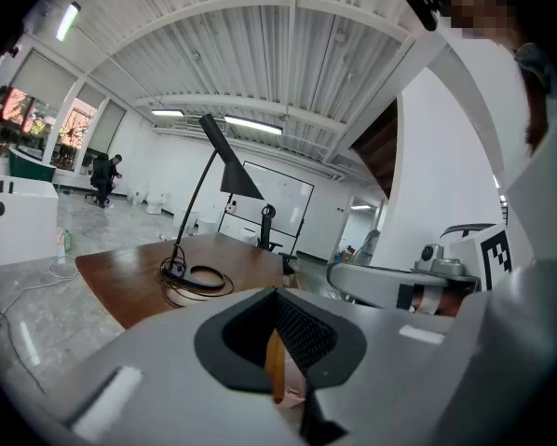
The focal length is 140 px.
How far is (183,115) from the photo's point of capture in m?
2.454

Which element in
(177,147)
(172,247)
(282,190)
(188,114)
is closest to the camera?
(172,247)

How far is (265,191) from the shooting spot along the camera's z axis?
87.32 inches

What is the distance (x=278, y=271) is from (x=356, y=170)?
3318mm

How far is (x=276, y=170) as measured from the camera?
370.5cm

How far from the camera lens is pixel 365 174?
9.897ft

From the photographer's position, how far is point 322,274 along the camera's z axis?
9.029 feet

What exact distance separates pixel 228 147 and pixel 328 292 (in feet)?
7.258

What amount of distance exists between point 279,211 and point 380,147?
2072mm

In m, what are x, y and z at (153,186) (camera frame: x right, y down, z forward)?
(-4.064, -1.185, 3.560)

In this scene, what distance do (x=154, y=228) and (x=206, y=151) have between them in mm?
2612

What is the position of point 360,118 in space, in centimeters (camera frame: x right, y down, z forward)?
(116.9, -147.1, 156.6)

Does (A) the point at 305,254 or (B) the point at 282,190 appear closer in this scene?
(B) the point at 282,190

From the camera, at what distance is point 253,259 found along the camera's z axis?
2.732 feet

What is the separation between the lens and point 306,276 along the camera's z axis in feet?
7.931

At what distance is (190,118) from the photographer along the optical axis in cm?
287.1

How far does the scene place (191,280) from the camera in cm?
38.8

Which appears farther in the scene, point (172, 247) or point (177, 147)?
point (177, 147)

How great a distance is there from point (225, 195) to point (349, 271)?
395.8 cm

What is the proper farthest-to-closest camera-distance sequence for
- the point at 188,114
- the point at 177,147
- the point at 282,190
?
the point at 177,147 → the point at 188,114 → the point at 282,190

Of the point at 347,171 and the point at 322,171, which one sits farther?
the point at 322,171

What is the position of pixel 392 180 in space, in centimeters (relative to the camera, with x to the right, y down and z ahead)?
(219.5, -80.3, 222.2)

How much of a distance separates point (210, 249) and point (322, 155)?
334.1cm
